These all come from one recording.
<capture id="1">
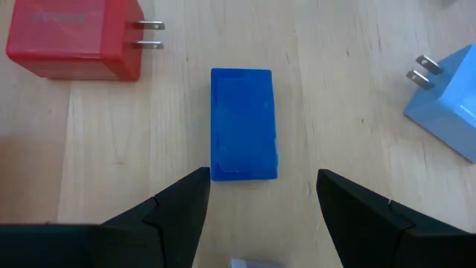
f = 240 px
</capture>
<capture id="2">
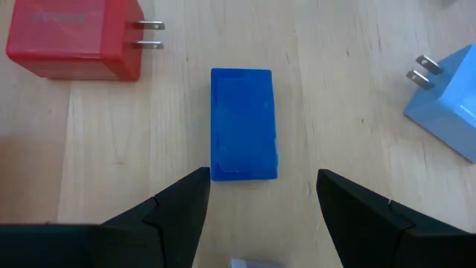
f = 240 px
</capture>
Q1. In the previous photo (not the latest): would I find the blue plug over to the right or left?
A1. Right

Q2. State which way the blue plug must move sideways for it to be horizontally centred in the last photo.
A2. Left

